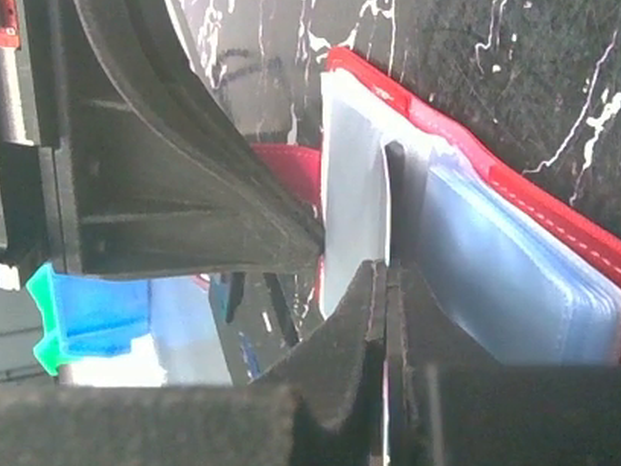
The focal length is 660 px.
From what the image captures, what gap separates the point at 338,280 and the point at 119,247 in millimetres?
75

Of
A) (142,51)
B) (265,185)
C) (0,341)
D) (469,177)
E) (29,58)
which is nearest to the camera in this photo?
(469,177)

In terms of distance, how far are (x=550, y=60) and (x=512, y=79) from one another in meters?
0.013

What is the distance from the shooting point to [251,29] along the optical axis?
0.312m

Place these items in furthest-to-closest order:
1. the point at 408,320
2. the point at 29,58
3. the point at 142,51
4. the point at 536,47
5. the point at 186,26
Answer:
the point at 186,26 > the point at 142,51 > the point at 29,58 > the point at 536,47 > the point at 408,320

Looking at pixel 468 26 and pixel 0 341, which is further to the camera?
pixel 0 341

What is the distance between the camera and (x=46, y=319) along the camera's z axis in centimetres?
95.1

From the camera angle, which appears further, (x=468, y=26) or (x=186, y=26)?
(x=186, y=26)

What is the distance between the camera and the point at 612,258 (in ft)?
0.364

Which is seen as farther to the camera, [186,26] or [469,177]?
[186,26]

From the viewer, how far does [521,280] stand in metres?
0.127

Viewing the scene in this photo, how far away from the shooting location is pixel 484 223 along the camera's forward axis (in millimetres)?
137

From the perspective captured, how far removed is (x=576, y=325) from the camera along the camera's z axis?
0.113 m

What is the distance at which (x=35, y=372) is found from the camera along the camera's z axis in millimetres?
2450

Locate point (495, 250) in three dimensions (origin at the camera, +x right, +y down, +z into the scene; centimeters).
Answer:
(3.9, 0.4, 13.4)

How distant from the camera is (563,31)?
0.118m

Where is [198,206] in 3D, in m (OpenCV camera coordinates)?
(-0.037, -0.009, 0.228)

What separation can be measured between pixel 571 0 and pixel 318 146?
144mm

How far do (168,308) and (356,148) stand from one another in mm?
566

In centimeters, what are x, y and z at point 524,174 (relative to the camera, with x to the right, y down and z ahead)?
(4.6, -1.2, 13.6)

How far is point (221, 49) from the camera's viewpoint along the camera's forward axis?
14.66 inches

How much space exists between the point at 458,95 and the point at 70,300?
30.97 inches

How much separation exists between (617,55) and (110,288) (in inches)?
32.57
